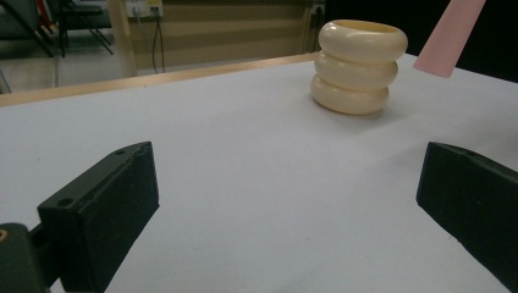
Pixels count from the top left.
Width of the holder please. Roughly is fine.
~98 mm
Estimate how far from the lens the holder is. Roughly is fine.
~305 mm
